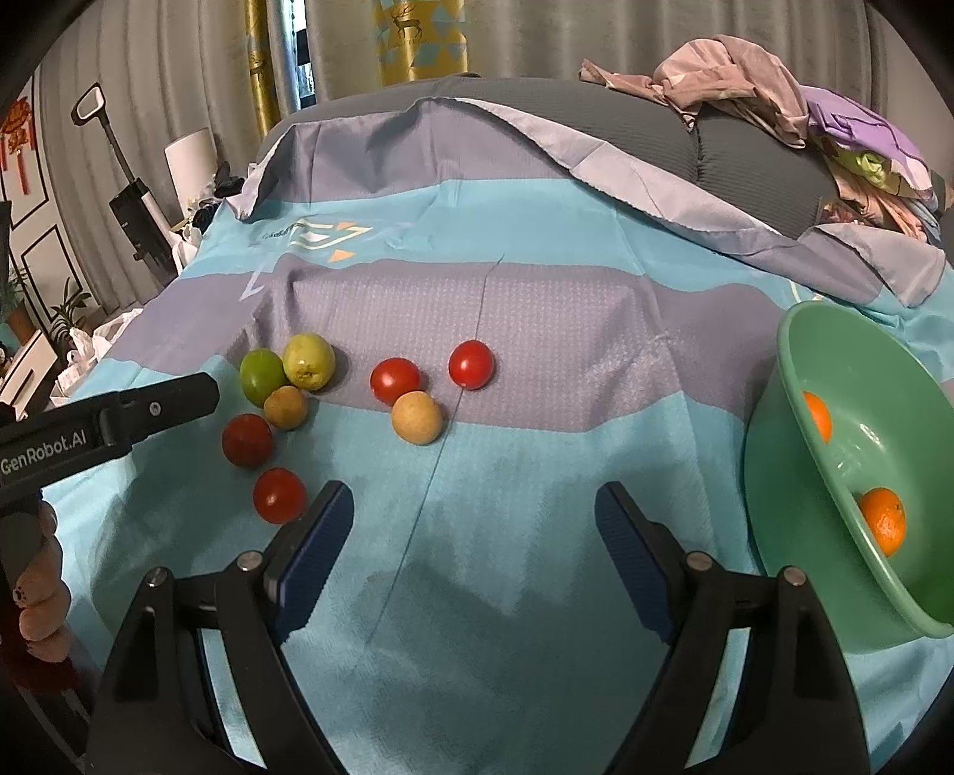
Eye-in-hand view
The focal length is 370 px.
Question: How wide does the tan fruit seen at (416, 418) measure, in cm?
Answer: Approximately 2.9cm.

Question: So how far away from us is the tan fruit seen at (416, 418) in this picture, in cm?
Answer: The camera is 18.2cm from the tan fruit seen at (416, 418).

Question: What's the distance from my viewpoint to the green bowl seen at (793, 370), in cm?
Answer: Its depth is about 10.4cm.

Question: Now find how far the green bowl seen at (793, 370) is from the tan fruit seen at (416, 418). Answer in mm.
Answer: Around 174mm, point to point.

